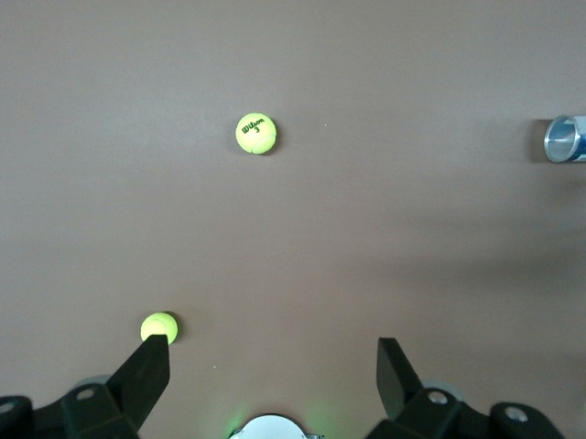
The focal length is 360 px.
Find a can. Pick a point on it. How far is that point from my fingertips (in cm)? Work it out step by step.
Where the fingertips would meet: at (273, 357), depth ≈ 16.4 cm
Can: at (564, 144), depth ≈ 59.1 cm
Forward = object depth - fingertip depth = 59.1 - 16.4 = 42.7 cm
Right of the fingertips ≈ 46.2 cm
Down from the fingertips ≈ -19.6 cm
Straight-line distance = sqrt(forward^2 + right^2 + down^2) = sqrt(42.7^2 + 46.2^2 + (-19.6)^2) = 65.9 cm
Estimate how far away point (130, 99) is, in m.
0.646
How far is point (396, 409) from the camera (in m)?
0.123
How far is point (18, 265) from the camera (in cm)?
71.2
